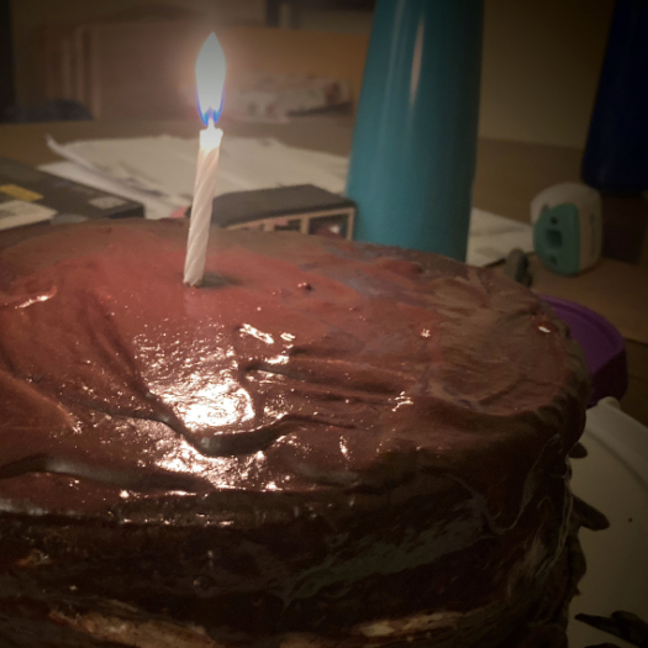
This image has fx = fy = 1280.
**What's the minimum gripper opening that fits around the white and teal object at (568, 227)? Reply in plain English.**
That'd be about 3.2 centimeters.

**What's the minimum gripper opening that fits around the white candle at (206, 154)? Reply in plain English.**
That'd be about 0.6 centimeters.

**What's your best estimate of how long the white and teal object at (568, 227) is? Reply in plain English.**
Somewhere around 4.5 centimeters.

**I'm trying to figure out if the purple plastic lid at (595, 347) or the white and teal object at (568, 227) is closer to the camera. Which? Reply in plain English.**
The purple plastic lid.

